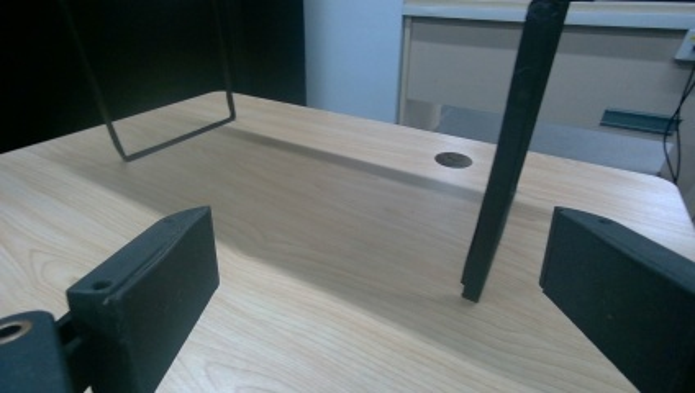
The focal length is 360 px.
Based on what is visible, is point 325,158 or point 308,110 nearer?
point 325,158

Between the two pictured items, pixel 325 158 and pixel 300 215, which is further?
pixel 325 158

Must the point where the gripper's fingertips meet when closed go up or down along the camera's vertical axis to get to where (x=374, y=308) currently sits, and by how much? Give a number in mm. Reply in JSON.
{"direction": "down", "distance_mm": 83}

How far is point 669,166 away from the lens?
1369 mm

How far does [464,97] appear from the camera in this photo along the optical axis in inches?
66.81

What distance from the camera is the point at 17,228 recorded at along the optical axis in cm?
38.8

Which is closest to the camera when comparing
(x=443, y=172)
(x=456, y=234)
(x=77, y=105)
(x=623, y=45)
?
(x=456, y=234)

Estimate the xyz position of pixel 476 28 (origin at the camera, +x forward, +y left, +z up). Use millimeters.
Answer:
(1530, -556, 725)

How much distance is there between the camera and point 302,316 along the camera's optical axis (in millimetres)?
280

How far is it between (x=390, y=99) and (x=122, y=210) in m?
1.629

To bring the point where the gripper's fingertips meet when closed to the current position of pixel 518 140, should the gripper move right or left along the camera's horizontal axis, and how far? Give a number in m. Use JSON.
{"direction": "right", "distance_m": 0.098}

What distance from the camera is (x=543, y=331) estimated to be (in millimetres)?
266

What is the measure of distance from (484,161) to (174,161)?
47.4cm

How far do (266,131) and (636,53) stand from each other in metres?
1.397

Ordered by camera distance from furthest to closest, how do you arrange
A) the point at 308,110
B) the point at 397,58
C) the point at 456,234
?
the point at 397,58
the point at 308,110
the point at 456,234

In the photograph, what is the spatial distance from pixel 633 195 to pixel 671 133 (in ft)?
4.039

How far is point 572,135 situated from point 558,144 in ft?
0.226

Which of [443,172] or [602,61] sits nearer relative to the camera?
[443,172]

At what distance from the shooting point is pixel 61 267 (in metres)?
0.331

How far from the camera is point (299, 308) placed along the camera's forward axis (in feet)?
0.941

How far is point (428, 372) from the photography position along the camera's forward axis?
235 millimetres

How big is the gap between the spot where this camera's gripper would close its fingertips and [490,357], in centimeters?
19.2

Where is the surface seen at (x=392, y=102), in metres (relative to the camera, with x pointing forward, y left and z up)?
(1.884, -0.240, 0.497)

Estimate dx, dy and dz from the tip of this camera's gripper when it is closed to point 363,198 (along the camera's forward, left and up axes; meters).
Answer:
(0.326, -0.011, 0.003)

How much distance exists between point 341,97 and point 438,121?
0.654 m

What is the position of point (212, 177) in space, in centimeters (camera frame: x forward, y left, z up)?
(49.8, 18.9, 2.6)

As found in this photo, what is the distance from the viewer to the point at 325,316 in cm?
28.0
